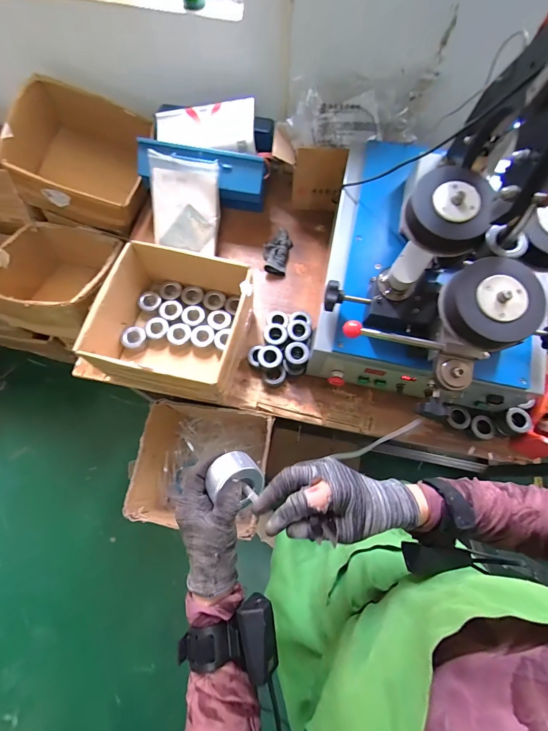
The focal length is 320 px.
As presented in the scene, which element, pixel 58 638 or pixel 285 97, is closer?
pixel 285 97

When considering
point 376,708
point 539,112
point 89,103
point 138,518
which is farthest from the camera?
point 89,103

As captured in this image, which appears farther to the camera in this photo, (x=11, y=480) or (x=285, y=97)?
(x=11, y=480)

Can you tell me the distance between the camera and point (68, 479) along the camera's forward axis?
1404 millimetres

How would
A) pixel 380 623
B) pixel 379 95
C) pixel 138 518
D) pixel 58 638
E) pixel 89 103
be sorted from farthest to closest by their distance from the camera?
pixel 58 638 > pixel 89 103 > pixel 379 95 > pixel 138 518 > pixel 380 623

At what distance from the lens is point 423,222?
514mm

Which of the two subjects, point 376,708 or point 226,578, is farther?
point 226,578

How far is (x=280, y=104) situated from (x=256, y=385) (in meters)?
0.737

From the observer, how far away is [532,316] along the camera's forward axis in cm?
47.7

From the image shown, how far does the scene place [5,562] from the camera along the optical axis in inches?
48.83

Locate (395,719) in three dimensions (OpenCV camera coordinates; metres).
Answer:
(0.079, 0.230, 0.208)

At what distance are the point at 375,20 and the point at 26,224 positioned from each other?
118.7 cm

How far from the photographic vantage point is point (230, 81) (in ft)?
2.811

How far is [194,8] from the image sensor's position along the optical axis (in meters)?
0.770

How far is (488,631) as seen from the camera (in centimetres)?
23.9

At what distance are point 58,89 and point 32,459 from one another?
138.8cm

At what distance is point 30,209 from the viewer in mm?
1039

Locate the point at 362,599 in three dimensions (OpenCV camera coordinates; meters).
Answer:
(0.113, 0.299, 0.408)

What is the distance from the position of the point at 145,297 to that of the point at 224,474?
668 millimetres

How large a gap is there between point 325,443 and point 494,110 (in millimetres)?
1148

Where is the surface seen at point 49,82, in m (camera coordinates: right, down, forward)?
(-0.621, -0.781, 0.883)

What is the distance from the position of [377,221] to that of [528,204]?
0.376 m

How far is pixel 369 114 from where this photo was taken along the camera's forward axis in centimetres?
83.3
